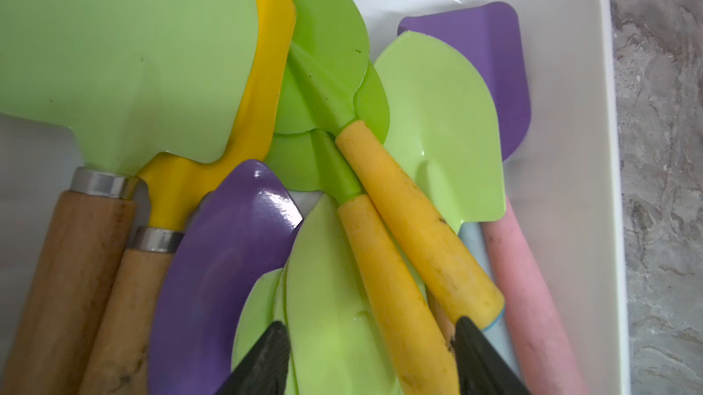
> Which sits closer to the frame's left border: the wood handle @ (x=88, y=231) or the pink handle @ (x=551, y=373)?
The wood handle.
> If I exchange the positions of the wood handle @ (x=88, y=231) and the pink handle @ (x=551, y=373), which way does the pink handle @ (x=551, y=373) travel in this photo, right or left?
Left.
